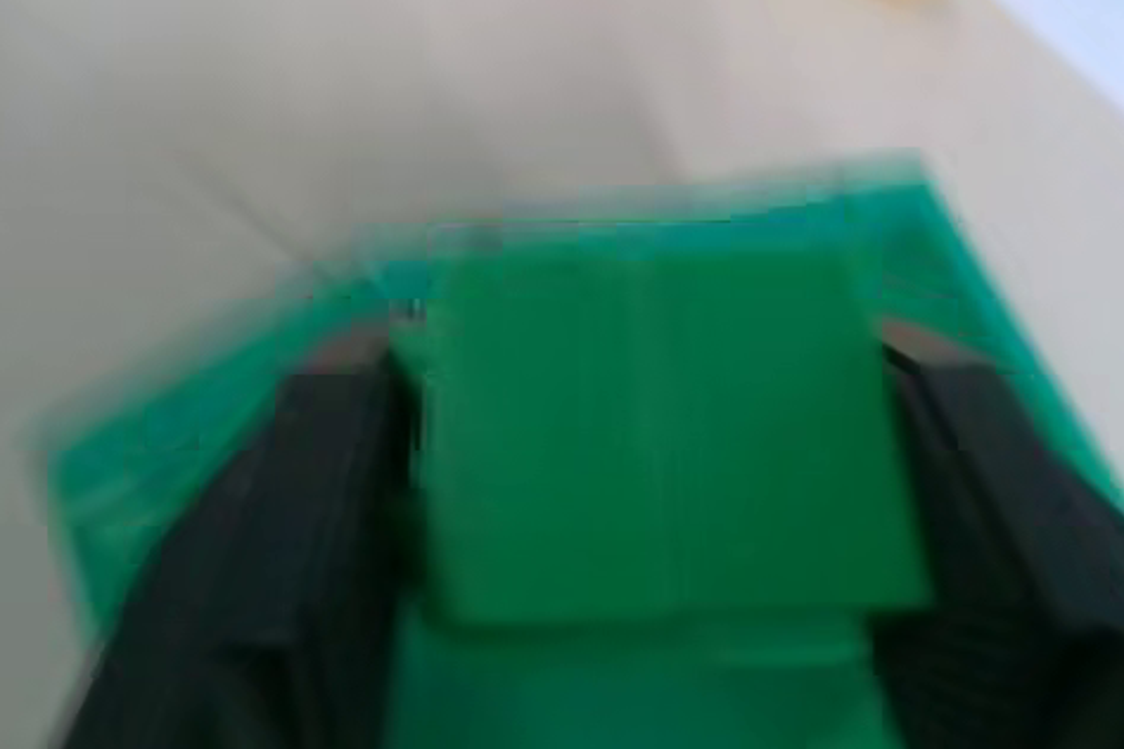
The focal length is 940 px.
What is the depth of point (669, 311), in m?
0.079
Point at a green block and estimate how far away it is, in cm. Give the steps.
Location: (660, 439)
Edges: (424, 442), (891, 428)
Apparent size = sqrt((891 - 424)**2 + (442 - 428)**2) = 467 px
Real size ~ 3.7 cm
Distance from the camera = focal length * real size / apparent size = 940 * 3.7 / 467 = 7.4 cm
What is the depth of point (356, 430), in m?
0.069
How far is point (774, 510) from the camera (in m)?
0.071
